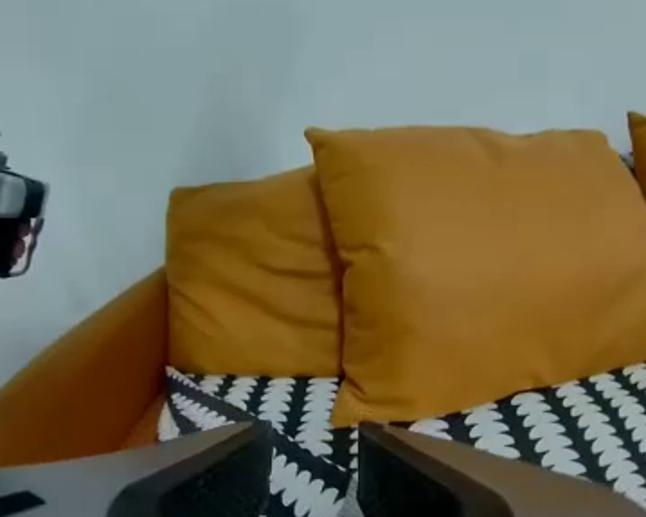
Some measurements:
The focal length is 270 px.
Query: Can you tell how far the spot at pixel [465, 307] is from the camera (cm)? Leave out the unit.
Result: 27.5
Query: Seen from the camera, which is farther off, the spot at pixel [481, 141] or the spot at pixel [177, 233]?
Result: spot at pixel [177, 233]
Query: Please tell me whether the spot at pixel [305, 78] or the spot at pixel [490, 202] is farther from the camera.
Result: spot at pixel [305, 78]
Query: Does the spot at pixel [303, 130] lie farther from the camera than the spot at pixel [323, 492]? Return a boolean.
Result: true
Query: How far is the spot at pixel [481, 141] to the spot at pixel [303, 130] (cm)? Leave out the unit.
Result: 38.4
